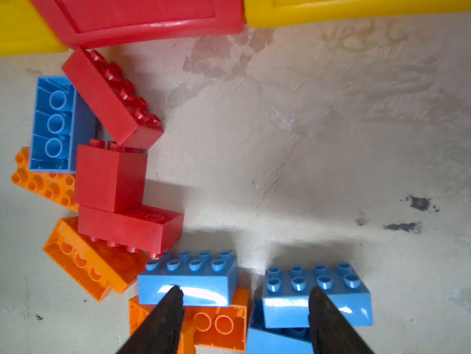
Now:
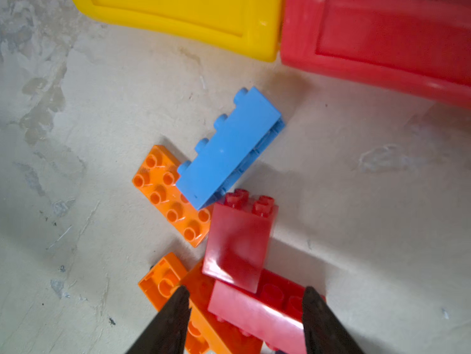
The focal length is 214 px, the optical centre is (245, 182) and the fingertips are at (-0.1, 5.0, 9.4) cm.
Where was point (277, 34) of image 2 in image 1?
[51, 29]
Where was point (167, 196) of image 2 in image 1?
[43, 182]
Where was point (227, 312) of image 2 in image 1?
[96, 230]
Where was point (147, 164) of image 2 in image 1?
[18, 162]
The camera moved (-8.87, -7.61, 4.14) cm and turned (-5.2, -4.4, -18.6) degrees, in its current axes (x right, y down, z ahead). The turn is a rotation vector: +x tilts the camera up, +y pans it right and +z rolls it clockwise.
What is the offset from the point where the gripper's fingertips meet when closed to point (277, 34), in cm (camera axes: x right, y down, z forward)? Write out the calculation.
Match in image 1: (51, 29)
Lens distortion: small
With the camera's turn undone = (51, 29) rotated by (5.2, 4.4, 18.6) degrees = (126, -47)
Shift in x = 126 - 277 = -151 px
Pixels from centre = 126 - 245 = -119 px
Depth = (focal length * move right - pixels from centre * move ahead) / shift = (214 * (-8.87) - (-119) * 4.14) / (-151) = (-1898.18 - (-492.66)) / (-151) = -1405.52 / (-151) = 9.3 cm
Right of the camera: about 1.4 cm
Down from the camera: about -6.1 cm
From the fingertips = (right, down, depth) - fingertips = (1.4, -6.1, 9.3) - (-0.1, 5.0, 9.4) = (1.5, -11.1, -0.1) cm
Would the fingertips close on that exact spot? no
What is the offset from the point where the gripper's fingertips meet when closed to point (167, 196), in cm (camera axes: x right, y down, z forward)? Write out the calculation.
Match in image 1: (43, 182)
Lens distortion: small
With the camera's turn undone = (43, 182) rotated by (5.2, 4.4, 18.6) degrees = (82, 105)
Shift in y = 105 - 196 = -91 px
Pixels from centre = 105 - 182 = -77 px
Depth = (focal length * move down - pixels from centre * move ahead) / shift = (214 * (-7.61) - (-77) * 4.14) / (-91) = (-1628.54 - (-318.78)) / (-91) = -1309.76 / (-91) = 14.4 cm
Right of the camera = (x - centre x) * depth / focal length = (167 - 245) * 14.4 / 214 = -5.2 cm
Down from the camera = (y - centre y) * depth / focal length = (196 - 182) * 14.4 / 214 = 0.9 cm
From the fingertips = (right, down, depth) - fingertips = (-5.2, 0.9, 14.4) - (-0.1, 5.0, 9.4) = (-5.1, -4.1, 5.0) cm
Would the fingertips close on that exact spot? no
